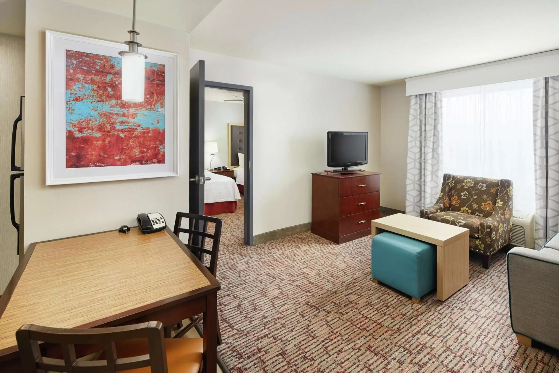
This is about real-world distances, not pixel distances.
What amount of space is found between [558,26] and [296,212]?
133 inches

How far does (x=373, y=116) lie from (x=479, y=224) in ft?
8.97

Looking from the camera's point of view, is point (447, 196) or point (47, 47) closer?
point (47, 47)

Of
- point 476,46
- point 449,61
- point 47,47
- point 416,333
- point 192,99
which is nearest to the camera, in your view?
point 47,47

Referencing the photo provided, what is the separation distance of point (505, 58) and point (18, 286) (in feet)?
16.1

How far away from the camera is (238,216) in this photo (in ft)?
17.7

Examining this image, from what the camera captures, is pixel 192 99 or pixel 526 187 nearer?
pixel 192 99

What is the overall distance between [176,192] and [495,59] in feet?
13.1

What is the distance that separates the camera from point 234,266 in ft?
10.7

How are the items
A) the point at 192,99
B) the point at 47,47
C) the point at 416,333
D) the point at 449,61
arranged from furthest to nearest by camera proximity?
the point at 449,61 > the point at 192,99 > the point at 416,333 > the point at 47,47

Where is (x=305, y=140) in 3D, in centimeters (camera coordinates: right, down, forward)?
(38, -69, 434)

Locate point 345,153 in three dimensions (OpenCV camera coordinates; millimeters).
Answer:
(1000, -501, 4375)

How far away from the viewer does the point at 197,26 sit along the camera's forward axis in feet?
8.61

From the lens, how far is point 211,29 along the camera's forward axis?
2.67 metres

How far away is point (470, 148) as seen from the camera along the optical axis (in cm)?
422

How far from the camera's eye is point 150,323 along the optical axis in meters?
0.78

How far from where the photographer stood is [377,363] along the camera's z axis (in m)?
1.82

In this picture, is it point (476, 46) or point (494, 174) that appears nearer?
point (476, 46)

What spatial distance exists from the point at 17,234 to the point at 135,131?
154 cm

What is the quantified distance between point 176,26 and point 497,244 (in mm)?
3864

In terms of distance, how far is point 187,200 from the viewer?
2.40 m

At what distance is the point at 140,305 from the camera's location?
1.11 m

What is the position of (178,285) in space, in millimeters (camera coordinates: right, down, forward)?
(-433, 426, 1248)
